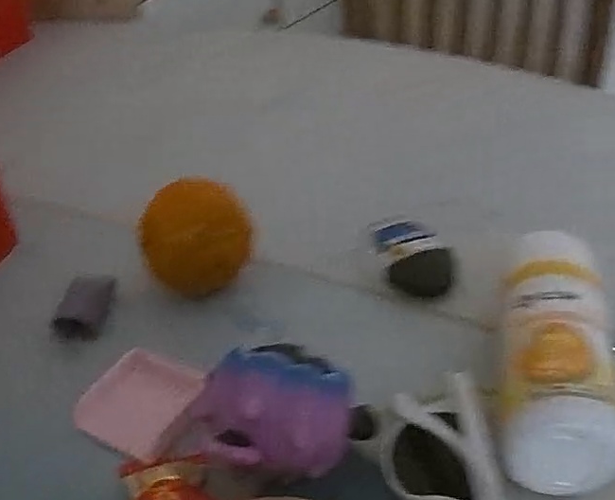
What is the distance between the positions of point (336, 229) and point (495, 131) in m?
0.16

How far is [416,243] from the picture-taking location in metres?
0.33

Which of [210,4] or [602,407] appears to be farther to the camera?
[210,4]

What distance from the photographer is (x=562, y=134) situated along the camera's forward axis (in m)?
0.45

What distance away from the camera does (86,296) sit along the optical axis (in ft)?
1.05

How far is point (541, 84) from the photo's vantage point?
0.52 metres

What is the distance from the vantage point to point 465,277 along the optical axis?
13.19 inches

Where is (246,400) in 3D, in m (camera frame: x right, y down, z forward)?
(-0.020, 0.048, 0.222)

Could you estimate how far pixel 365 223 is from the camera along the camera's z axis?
1.235ft

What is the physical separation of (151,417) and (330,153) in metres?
0.22

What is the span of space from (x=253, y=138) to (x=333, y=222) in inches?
4.48

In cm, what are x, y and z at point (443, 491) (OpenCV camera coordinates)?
(4.9, 8.4, 23.5)

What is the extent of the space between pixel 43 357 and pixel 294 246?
136 mm

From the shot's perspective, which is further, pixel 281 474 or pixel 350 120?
pixel 350 120

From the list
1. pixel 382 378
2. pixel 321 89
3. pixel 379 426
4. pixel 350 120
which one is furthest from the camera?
pixel 321 89

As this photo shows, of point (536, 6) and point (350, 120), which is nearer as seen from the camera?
point (350, 120)

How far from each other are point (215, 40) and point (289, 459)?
19.55 inches

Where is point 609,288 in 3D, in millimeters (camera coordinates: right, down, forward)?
(149, 14, 326)

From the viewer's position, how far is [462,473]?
235mm

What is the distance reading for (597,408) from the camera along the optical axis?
21.3 centimetres

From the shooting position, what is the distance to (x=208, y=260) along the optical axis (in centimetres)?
30.8

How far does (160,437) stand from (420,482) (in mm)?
100

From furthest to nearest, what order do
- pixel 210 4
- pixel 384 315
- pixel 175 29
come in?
1. pixel 210 4
2. pixel 175 29
3. pixel 384 315
